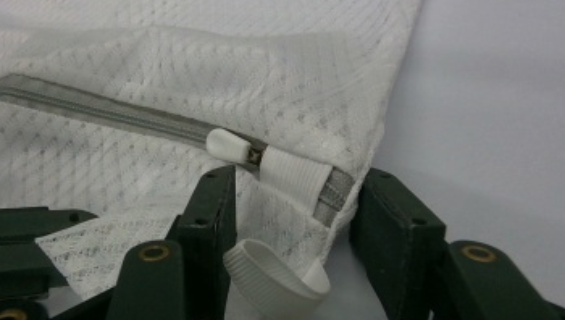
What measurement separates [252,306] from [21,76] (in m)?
0.138

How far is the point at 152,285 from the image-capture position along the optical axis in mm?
57

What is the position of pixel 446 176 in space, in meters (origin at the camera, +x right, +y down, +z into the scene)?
(0.053, 0.006, 0.115)

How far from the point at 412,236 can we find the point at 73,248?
0.278ft

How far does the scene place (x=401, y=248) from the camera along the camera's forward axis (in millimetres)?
72

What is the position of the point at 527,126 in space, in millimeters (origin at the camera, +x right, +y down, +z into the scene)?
(77, -10, 114)

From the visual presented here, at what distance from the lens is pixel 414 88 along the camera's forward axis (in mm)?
128

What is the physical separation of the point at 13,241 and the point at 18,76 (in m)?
0.079

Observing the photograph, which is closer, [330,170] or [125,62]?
[330,170]

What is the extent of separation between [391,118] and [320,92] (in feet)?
0.132

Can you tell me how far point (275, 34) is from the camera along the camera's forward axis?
14.5cm

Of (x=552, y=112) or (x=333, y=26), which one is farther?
(x=333, y=26)

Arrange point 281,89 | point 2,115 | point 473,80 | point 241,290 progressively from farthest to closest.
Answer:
point 2,115 > point 473,80 > point 281,89 > point 241,290

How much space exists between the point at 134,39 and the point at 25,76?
54 mm

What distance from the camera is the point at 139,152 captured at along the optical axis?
12.3 cm

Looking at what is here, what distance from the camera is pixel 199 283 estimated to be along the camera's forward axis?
6.9cm

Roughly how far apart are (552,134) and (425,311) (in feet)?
0.251

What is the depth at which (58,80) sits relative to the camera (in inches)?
5.34

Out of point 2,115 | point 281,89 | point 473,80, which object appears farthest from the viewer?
point 2,115

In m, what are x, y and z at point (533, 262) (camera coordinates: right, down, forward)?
(0.072, 0.030, 0.103)

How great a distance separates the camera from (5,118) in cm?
14.3

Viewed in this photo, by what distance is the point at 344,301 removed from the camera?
0.109 meters
